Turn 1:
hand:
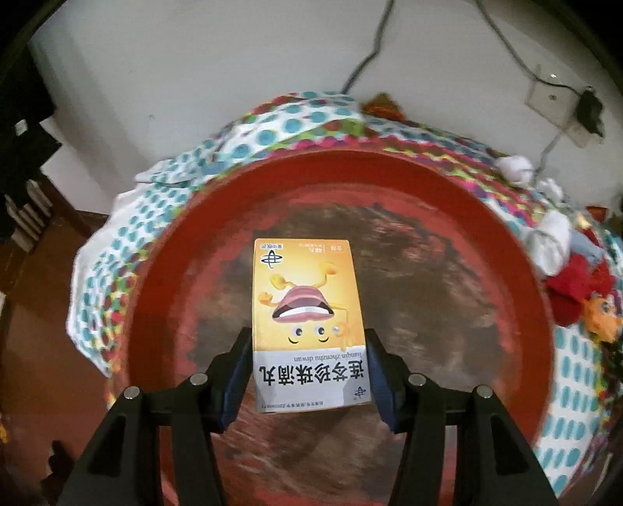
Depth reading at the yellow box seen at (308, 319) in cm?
10.6
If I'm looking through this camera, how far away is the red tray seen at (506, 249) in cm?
15.6
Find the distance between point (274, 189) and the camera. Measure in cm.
20.6
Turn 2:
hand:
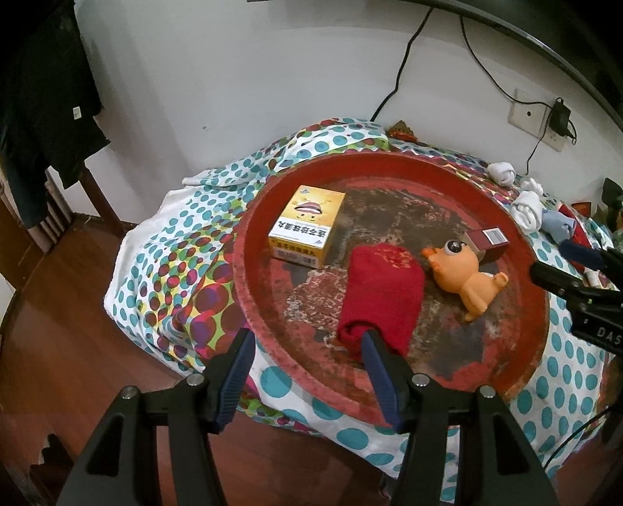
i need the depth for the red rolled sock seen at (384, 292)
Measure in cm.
14.6
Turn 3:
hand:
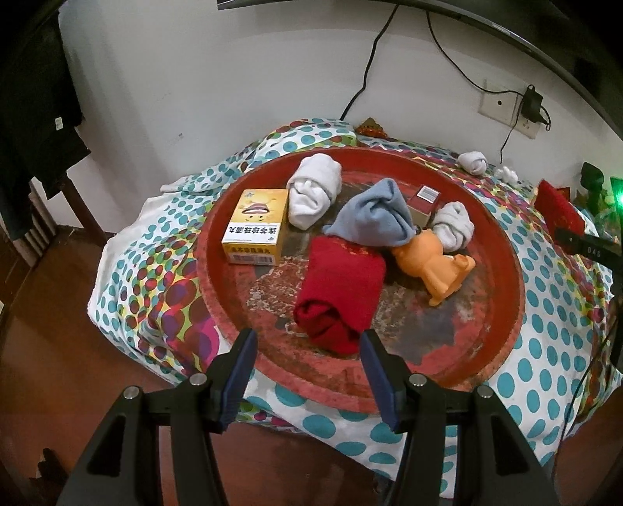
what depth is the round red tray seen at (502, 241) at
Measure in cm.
19.8
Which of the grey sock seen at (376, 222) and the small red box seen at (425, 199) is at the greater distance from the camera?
small red box
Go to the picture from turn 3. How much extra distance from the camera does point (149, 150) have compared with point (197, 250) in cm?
39.3
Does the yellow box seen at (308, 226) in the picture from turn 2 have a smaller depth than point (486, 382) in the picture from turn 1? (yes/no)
No.
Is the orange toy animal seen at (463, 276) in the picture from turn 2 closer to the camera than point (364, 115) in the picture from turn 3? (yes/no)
Yes.
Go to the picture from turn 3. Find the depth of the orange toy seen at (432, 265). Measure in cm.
17.4
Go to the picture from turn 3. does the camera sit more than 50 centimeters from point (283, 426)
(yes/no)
No.
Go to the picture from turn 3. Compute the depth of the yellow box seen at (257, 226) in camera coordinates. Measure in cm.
21.0
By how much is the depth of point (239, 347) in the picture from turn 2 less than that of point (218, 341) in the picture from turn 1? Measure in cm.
5.8
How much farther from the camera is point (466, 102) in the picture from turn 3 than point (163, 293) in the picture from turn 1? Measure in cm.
16.0
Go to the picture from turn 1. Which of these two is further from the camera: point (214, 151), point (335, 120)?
point (214, 151)
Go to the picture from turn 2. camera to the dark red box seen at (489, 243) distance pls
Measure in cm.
19.6
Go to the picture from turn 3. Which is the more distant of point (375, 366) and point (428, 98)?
point (428, 98)
